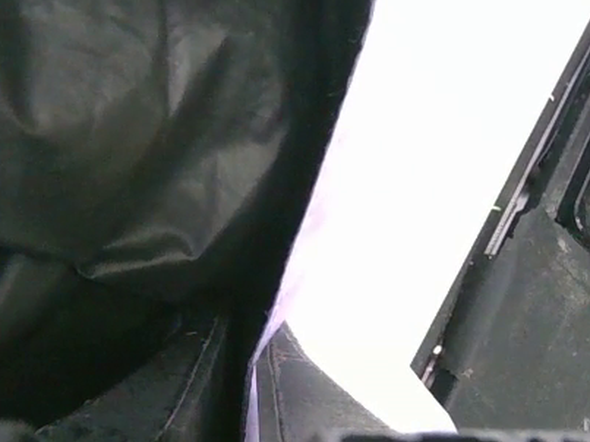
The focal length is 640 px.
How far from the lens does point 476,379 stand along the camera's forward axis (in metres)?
0.240

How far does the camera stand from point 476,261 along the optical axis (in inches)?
10.12

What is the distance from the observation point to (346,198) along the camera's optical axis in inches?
8.90

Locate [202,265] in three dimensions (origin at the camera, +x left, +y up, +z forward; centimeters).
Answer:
(1.9, -0.9, 13.3)

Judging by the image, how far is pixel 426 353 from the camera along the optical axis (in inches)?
9.10

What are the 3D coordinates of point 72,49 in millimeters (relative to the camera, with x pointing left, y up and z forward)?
(43, 33, 123)

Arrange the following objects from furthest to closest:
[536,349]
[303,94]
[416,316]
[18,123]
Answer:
[536,349]
[416,316]
[303,94]
[18,123]

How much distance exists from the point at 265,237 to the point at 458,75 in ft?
0.549

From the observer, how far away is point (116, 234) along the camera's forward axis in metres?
0.129

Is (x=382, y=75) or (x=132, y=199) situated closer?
(x=132, y=199)

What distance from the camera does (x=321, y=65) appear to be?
0.139m

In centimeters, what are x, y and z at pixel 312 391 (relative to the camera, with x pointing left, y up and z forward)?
(-0.2, -2.4, 8.9)

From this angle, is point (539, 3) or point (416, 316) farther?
point (539, 3)

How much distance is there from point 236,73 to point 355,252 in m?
0.104

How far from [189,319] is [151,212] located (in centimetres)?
2.3

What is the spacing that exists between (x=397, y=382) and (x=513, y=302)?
8.1cm

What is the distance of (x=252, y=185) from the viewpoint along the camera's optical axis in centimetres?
13.3

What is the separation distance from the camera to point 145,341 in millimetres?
142

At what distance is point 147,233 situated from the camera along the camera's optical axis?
13.0 cm

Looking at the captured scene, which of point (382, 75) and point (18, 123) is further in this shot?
point (382, 75)

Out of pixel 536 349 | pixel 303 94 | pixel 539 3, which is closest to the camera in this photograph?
pixel 303 94

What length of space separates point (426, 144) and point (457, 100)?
0.029m

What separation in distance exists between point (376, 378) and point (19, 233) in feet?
0.408
